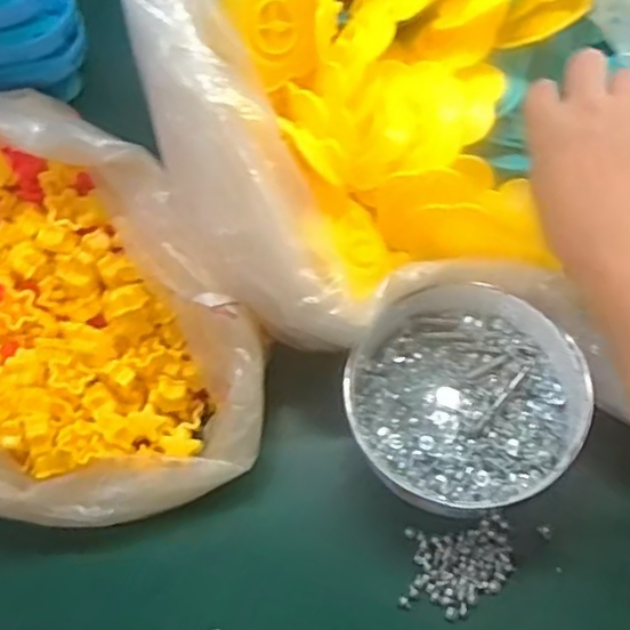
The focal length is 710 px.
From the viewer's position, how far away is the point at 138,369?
0.453m

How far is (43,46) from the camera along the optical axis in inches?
21.52

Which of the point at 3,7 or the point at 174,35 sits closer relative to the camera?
the point at 174,35

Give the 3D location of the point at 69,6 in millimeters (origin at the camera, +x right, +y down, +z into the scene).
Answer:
(-178, -225, 539)

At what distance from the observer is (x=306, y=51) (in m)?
0.500

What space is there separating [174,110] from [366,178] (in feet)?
0.497

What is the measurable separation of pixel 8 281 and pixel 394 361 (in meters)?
0.255

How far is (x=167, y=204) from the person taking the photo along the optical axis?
430 mm

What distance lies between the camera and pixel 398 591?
419mm

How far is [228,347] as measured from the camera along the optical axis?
0.429 metres

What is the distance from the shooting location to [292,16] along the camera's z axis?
487 mm

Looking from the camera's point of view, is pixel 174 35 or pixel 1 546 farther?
pixel 1 546

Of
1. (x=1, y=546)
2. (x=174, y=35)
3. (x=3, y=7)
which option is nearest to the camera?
(x=174, y=35)

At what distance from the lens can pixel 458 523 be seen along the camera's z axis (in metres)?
0.434

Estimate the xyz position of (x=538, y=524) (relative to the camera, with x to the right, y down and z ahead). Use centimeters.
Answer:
(13.9, 13.0, 42.9)

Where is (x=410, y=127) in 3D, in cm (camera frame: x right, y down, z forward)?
(6.5, -12.5, 47.5)

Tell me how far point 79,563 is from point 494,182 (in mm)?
367

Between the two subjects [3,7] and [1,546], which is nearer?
[1,546]

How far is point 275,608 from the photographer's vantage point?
0.423m

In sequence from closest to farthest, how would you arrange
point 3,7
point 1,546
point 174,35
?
1. point 174,35
2. point 1,546
3. point 3,7

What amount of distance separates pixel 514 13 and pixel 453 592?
39.6 cm

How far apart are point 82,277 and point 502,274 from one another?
0.270 m

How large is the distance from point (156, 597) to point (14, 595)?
83mm
